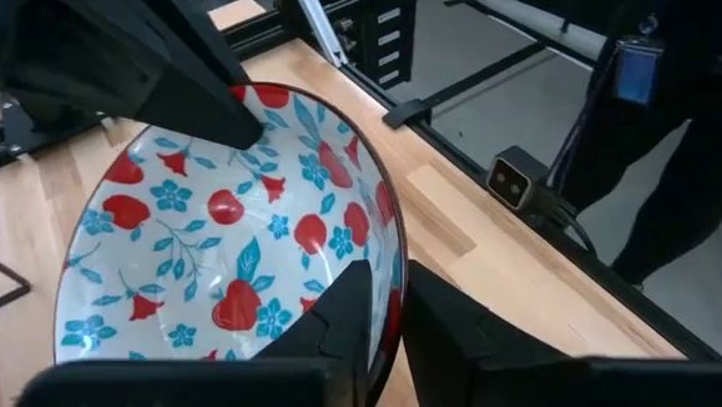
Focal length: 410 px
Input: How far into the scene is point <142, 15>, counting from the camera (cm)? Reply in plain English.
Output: The distance between the lens and point <142, 15> is 10.8 cm.
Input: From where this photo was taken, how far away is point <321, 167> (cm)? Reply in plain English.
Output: From the viewpoint of this photo, point <321, 167> is 13.7 cm away.
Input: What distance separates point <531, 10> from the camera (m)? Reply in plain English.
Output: The camera sees point <531, 10> at a depth of 2.208 m.
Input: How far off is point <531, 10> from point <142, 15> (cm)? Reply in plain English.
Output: The direct distance between point <142, 15> and point <531, 10> works out to 252.1 cm.
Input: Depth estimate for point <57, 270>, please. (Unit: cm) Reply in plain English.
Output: In camera coordinates, point <57, 270> has a depth of 40.0 cm.
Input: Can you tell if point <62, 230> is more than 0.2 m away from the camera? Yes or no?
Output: yes
